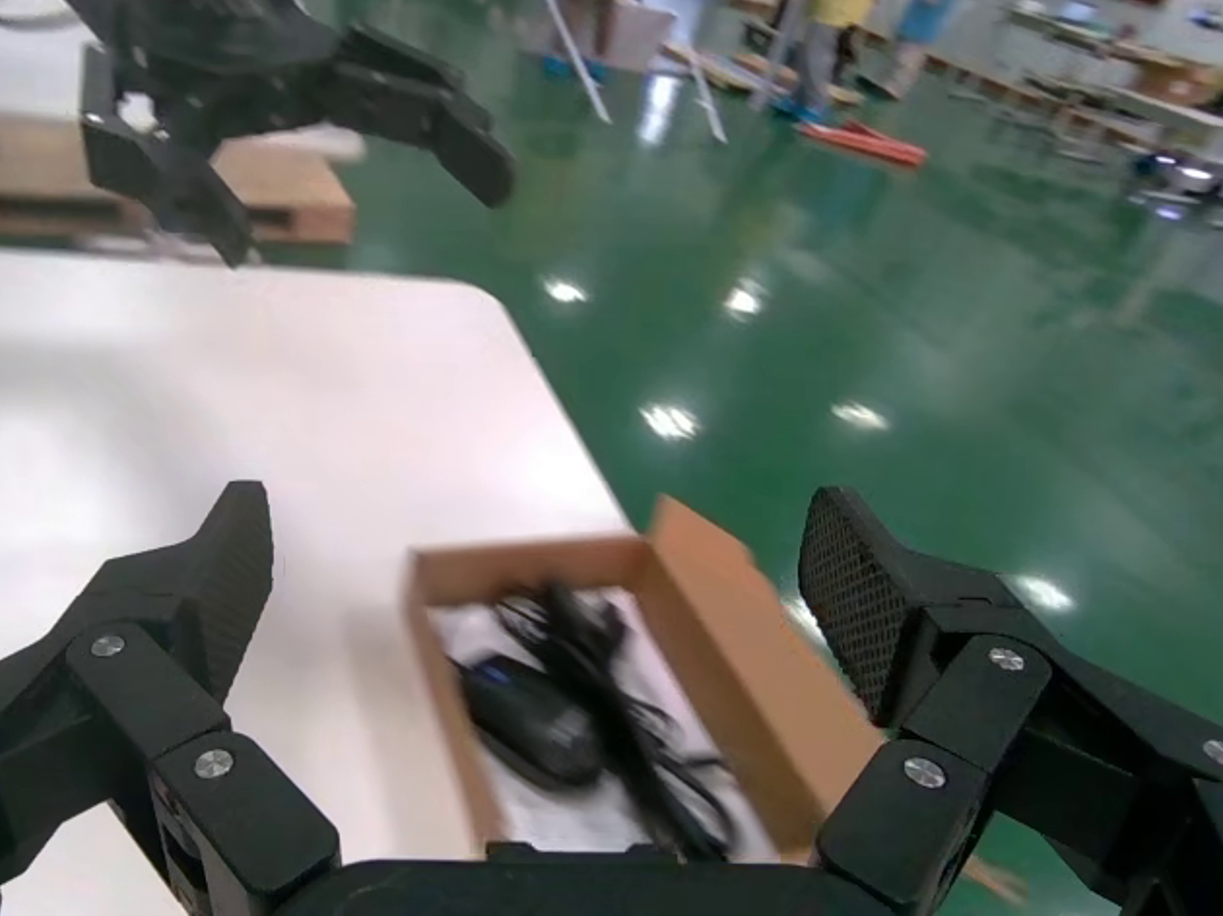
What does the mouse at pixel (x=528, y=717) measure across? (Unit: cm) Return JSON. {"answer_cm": 5.3}
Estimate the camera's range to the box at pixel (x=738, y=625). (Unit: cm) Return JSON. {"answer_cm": 54.0}
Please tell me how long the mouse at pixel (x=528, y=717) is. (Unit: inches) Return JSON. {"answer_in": 4.1}
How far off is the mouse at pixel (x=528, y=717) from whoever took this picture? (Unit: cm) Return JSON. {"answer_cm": 48.3}
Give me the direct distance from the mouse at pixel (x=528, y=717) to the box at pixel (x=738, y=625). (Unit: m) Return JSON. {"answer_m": 0.153}
